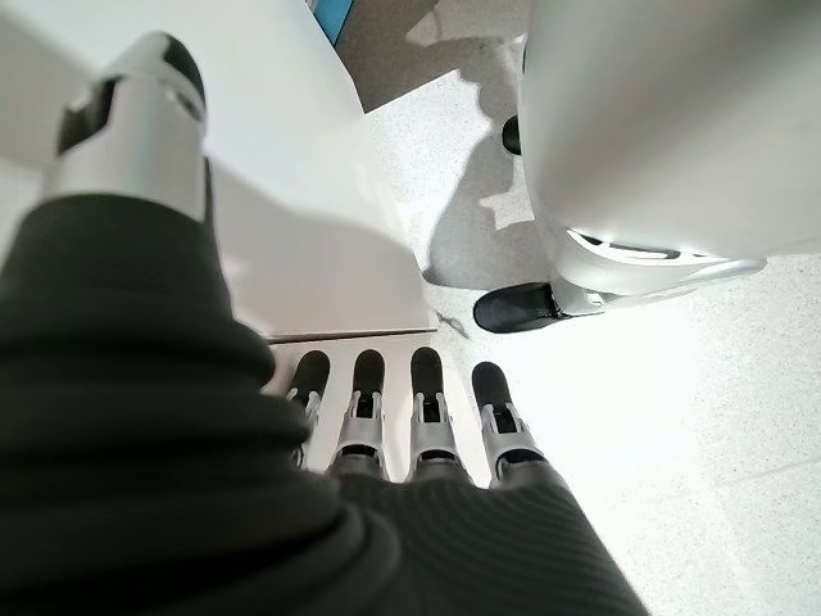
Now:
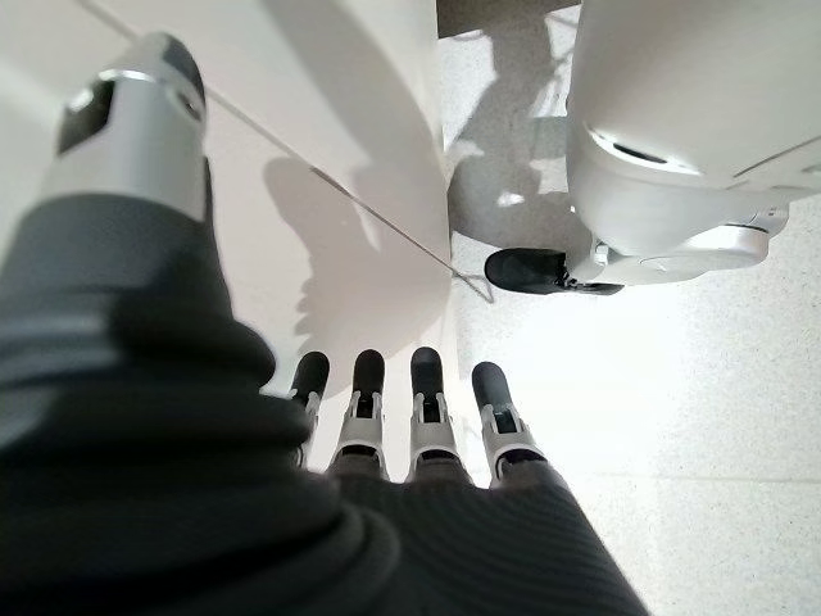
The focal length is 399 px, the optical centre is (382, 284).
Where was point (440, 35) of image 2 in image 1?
[365, 109]
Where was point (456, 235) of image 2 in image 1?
[436, 288]
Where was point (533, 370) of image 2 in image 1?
[555, 409]
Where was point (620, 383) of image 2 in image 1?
[645, 398]
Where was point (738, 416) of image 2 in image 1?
[770, 400]
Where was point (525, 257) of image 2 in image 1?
[510, 297]
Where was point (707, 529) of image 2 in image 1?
[782, 527]
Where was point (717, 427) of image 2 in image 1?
[755, 417]
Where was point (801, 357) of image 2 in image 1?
[807, 323]
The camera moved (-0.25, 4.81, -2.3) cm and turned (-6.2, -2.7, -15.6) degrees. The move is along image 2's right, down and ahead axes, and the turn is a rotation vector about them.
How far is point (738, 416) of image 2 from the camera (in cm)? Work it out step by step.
Same point in image 1: (770, 400)
Lens distortion: too large to triangulate
Depth ≈ 55.0 cm
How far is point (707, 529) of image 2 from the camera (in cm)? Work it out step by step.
Same point in image 1: (782, 527)
Lens distortion: too large to triangulate
Depth ≈ 54.8 cm
